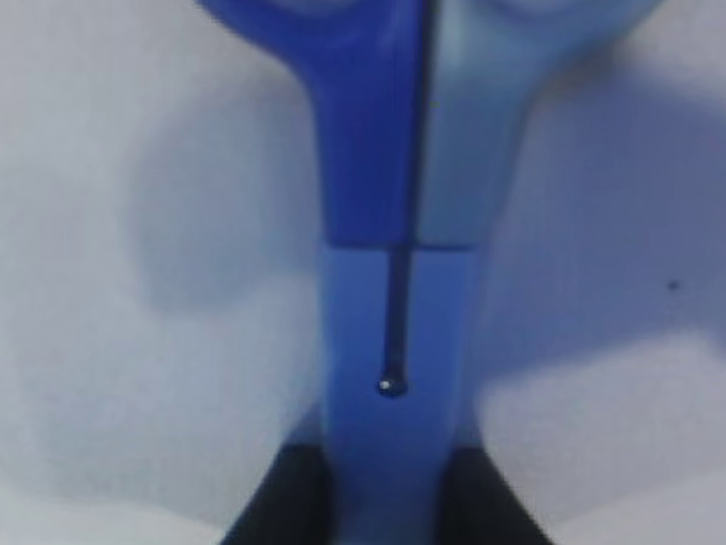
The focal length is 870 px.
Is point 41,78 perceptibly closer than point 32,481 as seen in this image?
Yes

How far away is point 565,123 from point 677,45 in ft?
0.04

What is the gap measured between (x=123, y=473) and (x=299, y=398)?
27 millimetres

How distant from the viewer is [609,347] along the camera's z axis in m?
0.11

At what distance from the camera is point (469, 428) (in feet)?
0.37

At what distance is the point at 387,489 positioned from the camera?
11.0 cm

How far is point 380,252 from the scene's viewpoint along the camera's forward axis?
93mm

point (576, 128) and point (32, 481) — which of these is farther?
point (32, 481)

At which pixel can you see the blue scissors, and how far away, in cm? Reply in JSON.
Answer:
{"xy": [402, 242], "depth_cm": 9.3}

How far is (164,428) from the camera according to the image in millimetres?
113

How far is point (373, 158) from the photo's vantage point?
0.289 feet

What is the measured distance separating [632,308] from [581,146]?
0.072ft

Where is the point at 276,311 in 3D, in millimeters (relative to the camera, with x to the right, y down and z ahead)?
(-10, 5, 105)

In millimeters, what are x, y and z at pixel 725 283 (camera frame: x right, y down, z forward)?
(42, 1, 103)

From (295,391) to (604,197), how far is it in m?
0.04

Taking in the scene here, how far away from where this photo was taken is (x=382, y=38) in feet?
0.27

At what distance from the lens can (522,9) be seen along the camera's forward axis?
0.276 feet
